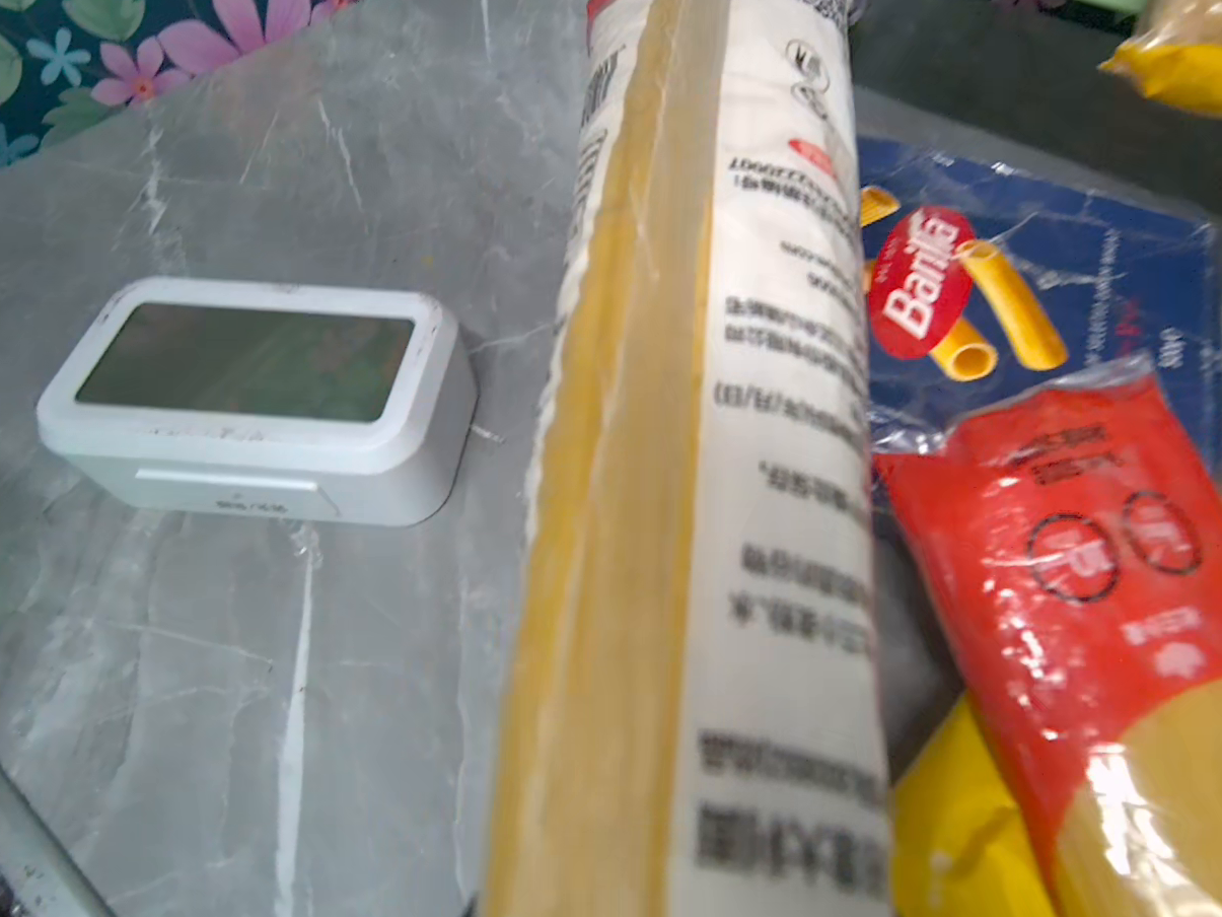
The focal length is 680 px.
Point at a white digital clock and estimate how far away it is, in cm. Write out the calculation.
Position in the image: (245, 399)
Opposite edges: (248, 514), (265, 284)
Size in pixels = sqrt((265 - 248)^2 + (514 - 284)^2) = 231 px
True size: about 8.3 cm
Depth = focal length * true size / size in pixels = 680 * 8.3 / 231 = 24.4 cm
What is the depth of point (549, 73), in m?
0.47
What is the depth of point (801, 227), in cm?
10.5
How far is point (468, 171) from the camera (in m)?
0.40
